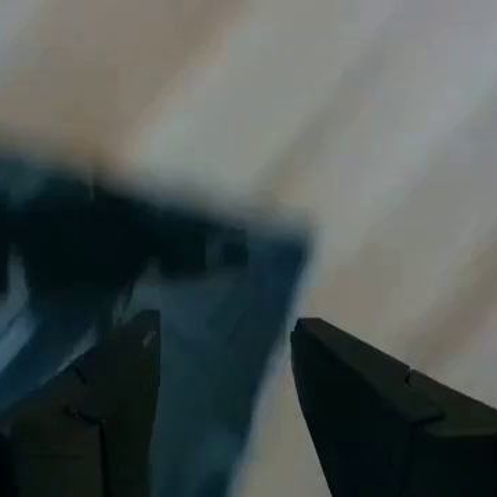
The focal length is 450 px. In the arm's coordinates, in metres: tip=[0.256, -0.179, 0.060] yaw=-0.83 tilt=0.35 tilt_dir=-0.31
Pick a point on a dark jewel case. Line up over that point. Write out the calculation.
Dark jewel case: at (115, 298)
Spot straight below the gripper: (166, 278)
Offset right in the image: about -0.020 m
Offset up in the image: about -0.007 m
Image right, in the arm's axes = (cos(yaw), sin(yaw)) = (cos(-0.83), sin(-0.83)) = (0.675, -0.738)
Image up, in the arm's axes = (-sin(yaw), cos(yaw)) = (0.738, 0.675)
Move = offset right * image right + offset up * image up = -0.020 * (0.675, -0.738) + (-0.007) * (0.738, 0.675) = (-0.019, 0.010) m
Goal = tip + move = (0.256, -0.179) + (-0.019, 0.010) = (0.237, -0.169) m
Length of the move = sqrt((-0.019)^2 + 0.010^2) = 0.021 m
Already lined up (within 0.02 m)? 0.021 >= 0.02, so no
